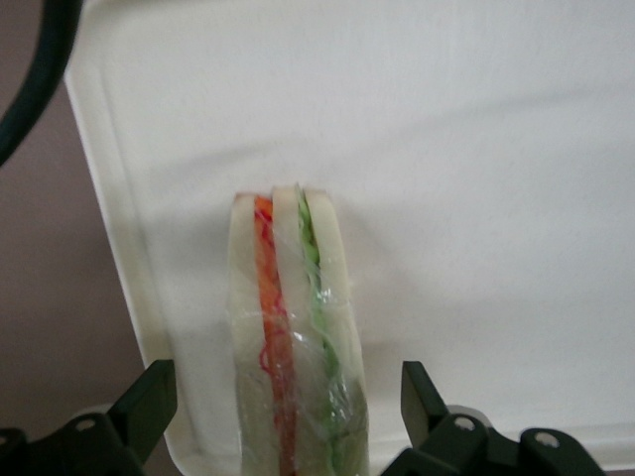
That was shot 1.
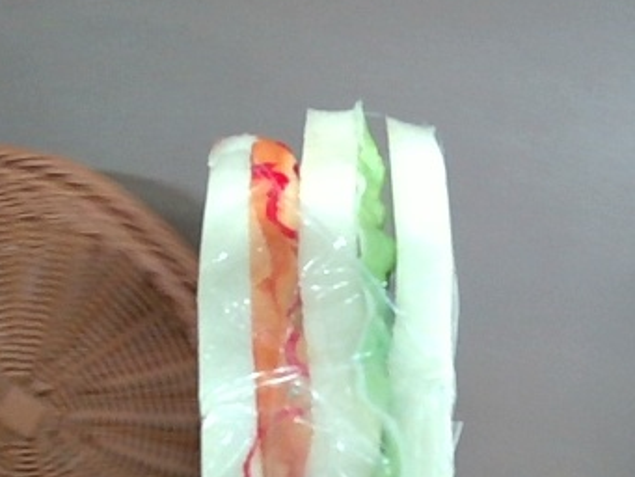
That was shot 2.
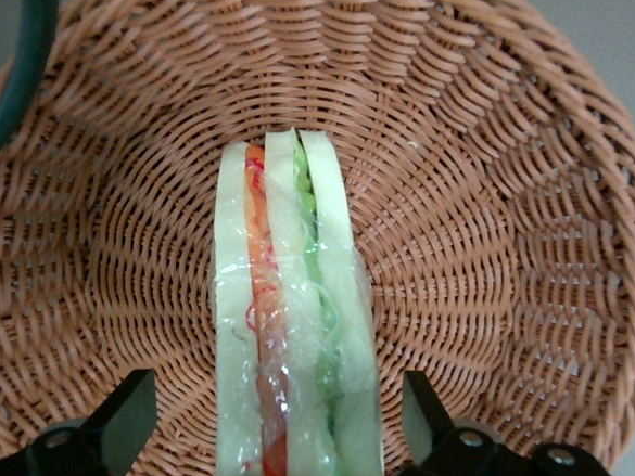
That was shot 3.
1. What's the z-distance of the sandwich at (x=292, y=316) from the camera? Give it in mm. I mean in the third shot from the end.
145 mm
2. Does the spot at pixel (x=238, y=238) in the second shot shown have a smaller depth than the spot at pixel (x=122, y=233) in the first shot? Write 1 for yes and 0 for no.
1
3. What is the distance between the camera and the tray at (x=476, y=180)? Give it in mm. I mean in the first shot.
183 mm
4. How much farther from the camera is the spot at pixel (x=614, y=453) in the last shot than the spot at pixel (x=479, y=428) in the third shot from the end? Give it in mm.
68 mm
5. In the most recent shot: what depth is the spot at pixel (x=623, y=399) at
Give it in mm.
164 mm
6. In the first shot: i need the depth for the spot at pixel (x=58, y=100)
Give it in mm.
188 mm
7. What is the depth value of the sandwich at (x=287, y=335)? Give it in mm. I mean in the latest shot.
129 mm
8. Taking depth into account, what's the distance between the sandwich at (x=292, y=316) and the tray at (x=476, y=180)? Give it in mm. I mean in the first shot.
109 mm
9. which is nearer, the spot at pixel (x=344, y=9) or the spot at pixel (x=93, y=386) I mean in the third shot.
The spot at pixel (x=344, y=9)
